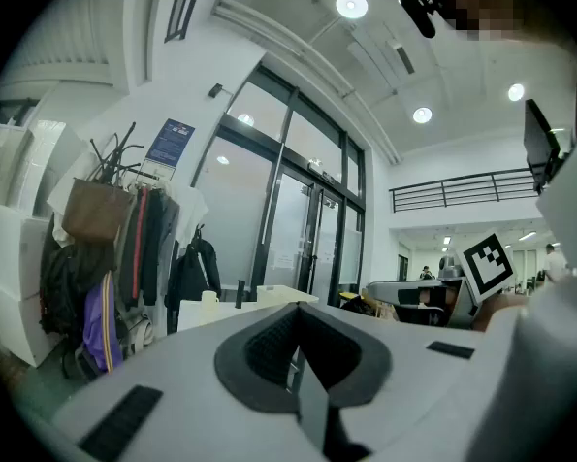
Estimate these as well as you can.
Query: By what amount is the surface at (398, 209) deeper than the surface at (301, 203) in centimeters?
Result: 148 centimetres
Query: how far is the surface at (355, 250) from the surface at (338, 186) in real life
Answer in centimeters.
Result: 151 centimetres
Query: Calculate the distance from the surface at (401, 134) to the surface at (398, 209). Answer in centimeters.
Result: 229 centimetres
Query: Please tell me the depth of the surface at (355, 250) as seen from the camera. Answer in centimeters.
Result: 316 centimetres
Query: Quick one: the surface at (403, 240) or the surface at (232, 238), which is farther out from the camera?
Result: the surface at (403, 240)
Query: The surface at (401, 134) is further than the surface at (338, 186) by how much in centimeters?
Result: 42 centimetres
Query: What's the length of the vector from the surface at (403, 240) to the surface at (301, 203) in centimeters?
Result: 415 centimetres
